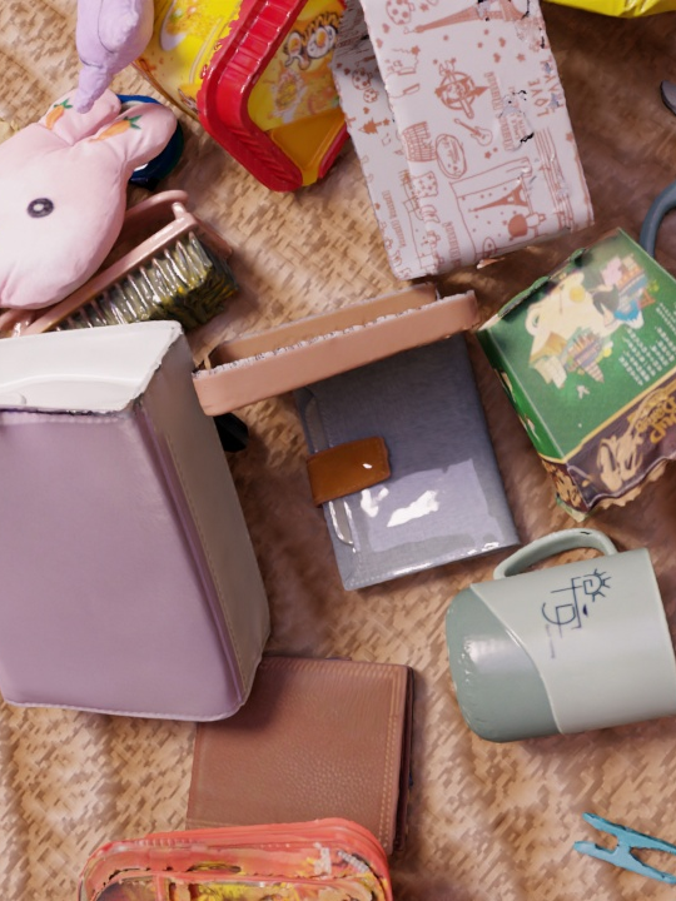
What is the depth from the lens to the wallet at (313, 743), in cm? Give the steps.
Edges: (192, 763), (408, 763)
Actual size parallel to the image plane ≈ 11.8 cm
Apparent size = 408 − 192 = 216 px
Focal length ≈ 1150 px
Depth = focal length × actual size / apparent size = 1150 × 11.8 / 216 = 62.8 cm
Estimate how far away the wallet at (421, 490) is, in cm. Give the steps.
Edges: (376, 362), (433, 567)
Actual size parallel to the image plane ≈ 11.8 cm
Apparent size = √((433 − 376)² + (567 − 362)²) = 213 px
Depth = focal length × actual size / apparent size = 1150 × 11.8 / 213 = 63.7 cm
